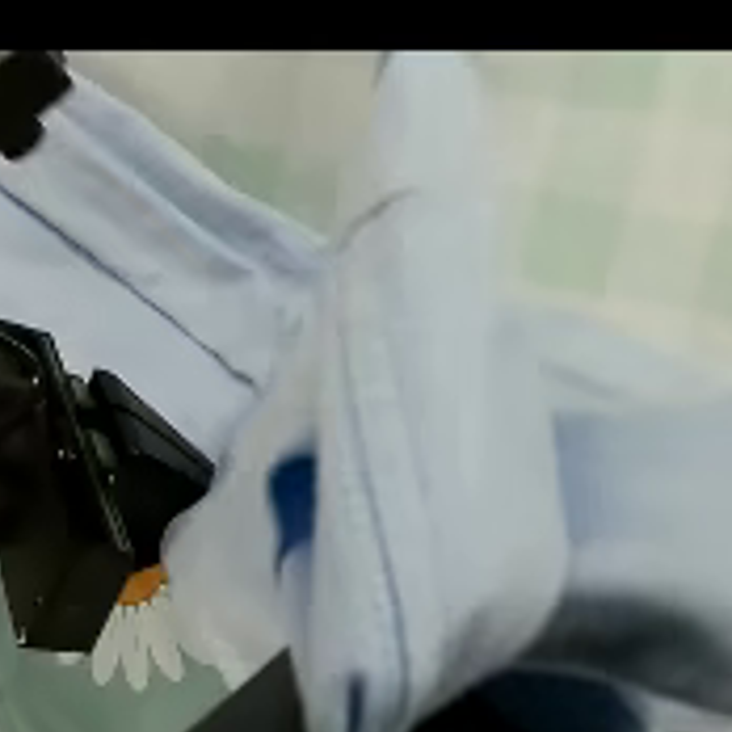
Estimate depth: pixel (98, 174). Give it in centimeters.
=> around 46.0 centimeters
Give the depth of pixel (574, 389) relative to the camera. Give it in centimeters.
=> around 43.7 centimeters
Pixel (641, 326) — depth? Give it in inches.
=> around 17.3 inches
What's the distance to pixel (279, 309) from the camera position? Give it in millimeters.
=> around 450 millimeters
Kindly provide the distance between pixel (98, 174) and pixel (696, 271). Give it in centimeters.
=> around 27.7 centimeters
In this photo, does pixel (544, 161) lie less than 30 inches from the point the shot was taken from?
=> yes
